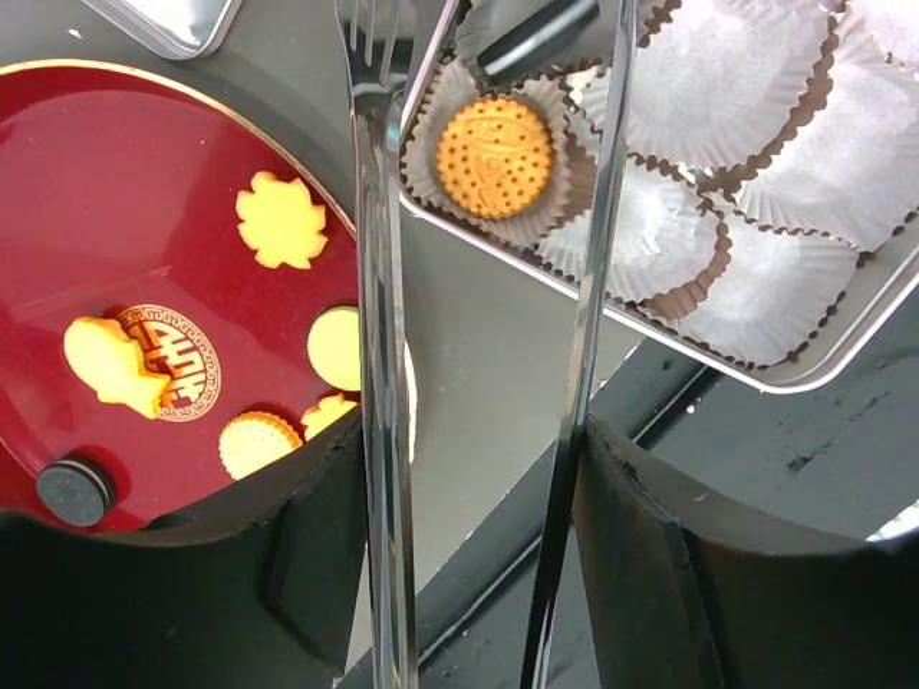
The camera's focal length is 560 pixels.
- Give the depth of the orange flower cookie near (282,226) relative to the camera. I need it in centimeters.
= 25.7
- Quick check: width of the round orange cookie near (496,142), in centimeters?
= 4.6
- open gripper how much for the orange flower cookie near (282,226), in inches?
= 1.6
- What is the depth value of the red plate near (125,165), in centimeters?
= 27.3
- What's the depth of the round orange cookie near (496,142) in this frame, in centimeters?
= 22.6
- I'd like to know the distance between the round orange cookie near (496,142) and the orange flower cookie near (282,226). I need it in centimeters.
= 10.5
